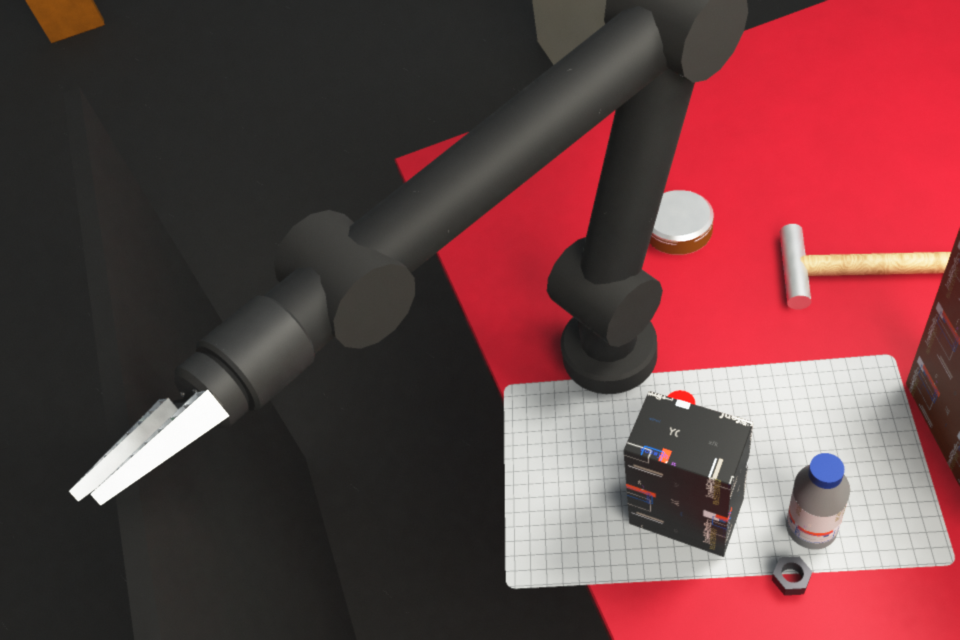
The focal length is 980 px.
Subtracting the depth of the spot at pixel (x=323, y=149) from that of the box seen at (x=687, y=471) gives -156 cm.
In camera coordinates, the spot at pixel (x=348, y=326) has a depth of 80 cm.
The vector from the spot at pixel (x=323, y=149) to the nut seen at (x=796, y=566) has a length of 176 cm.
